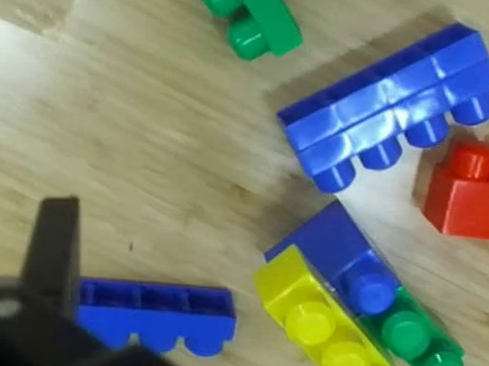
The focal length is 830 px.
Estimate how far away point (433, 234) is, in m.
0.560
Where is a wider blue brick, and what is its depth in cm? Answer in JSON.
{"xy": [388, 105], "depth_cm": 49.7}
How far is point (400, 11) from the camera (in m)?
0.513
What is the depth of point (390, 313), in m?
0.508
